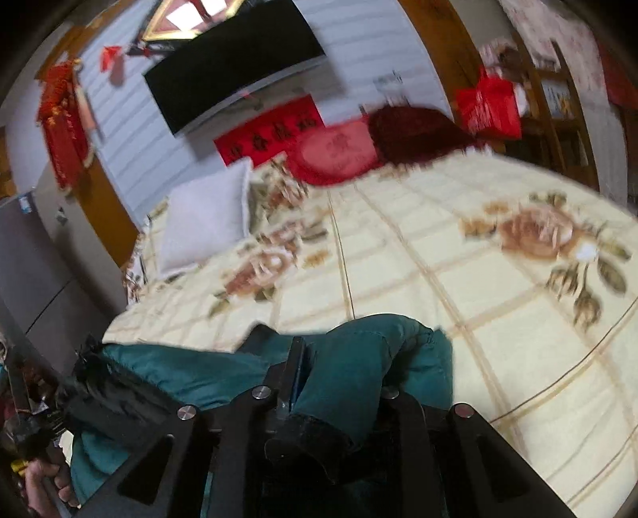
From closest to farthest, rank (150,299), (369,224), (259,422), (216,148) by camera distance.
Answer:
(259,422) → (369,224) → (150,299) → (216,148)

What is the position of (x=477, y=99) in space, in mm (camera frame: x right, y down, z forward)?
(696, -815, 691)

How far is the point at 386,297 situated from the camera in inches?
10.95

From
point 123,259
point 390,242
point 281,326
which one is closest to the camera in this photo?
point 281,326

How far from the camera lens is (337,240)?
0.447 meters

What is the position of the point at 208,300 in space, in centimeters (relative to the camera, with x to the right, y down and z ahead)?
(-24.4, 3.7, 49.2)

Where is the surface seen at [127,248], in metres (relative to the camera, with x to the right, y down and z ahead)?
(-1.156, -0.209, 1.117)

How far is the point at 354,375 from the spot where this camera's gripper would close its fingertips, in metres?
0.051

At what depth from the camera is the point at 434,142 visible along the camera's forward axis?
0.793 m

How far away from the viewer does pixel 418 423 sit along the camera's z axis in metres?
0.062

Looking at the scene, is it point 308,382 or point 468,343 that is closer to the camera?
point 308,382

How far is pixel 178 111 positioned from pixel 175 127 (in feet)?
0.252

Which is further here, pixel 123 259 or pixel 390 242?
pixel 123 259

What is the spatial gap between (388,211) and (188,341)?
0.455 metres

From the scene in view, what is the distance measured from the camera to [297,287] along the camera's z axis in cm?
37.9

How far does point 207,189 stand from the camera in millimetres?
785

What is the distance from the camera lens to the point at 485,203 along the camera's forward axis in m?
0.341

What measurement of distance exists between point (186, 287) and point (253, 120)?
0.800 m

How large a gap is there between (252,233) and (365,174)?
19.04 inches

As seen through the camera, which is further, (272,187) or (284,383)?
(272,187)

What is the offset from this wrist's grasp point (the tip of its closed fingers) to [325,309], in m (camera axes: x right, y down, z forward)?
(0.004, -0.004, 0.182)

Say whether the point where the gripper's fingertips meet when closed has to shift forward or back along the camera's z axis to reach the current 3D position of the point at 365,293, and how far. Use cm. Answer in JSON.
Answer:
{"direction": "forward", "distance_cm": 17.3}

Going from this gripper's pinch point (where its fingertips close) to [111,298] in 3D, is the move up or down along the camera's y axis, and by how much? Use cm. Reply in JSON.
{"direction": "down", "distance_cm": 7.8}

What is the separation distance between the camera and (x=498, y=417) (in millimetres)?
122

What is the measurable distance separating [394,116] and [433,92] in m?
0.301

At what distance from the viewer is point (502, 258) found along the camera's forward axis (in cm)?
23.6

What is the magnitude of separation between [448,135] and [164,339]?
1.192 metres
